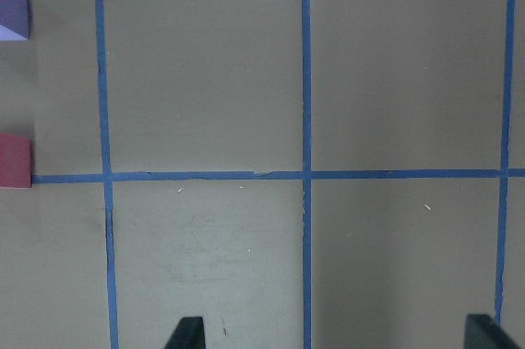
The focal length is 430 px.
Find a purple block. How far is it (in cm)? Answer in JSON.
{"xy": [17, 28], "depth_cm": 47.3}
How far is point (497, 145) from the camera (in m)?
0.51
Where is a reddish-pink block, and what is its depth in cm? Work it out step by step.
Location: (15, 147)
Edges: (15, 135), (15, 187)
Apparent span = 187 − 135 = 52 px
True span ≈ 5.7 cm
Depth = focal length × true span / apparent span = 430 × 5.7 / 52 = 47.1 cm
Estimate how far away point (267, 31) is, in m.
0.50
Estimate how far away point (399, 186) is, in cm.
51.6
